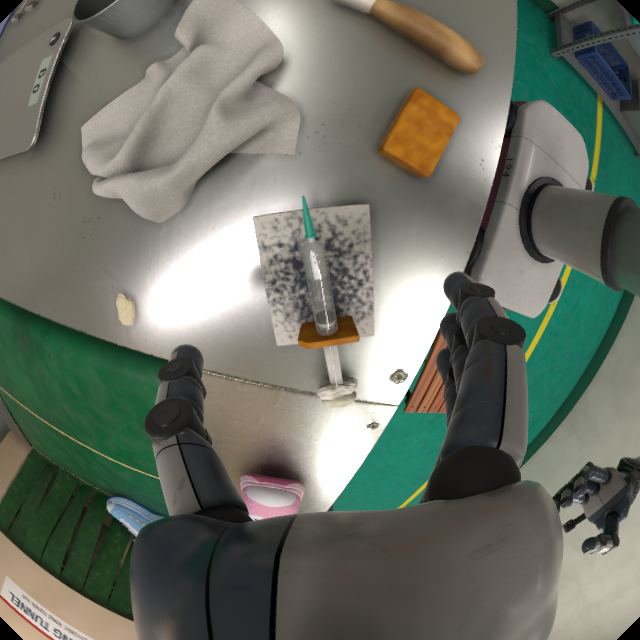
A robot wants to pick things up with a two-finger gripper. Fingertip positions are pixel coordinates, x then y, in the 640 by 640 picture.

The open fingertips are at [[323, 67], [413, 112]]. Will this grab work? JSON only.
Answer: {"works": false, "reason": "finger_hits_object"}

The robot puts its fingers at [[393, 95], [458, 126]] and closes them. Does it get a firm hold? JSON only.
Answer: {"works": true}

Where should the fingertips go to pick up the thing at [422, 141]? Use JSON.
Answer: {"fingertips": [[378, 113], [449, 157]]}

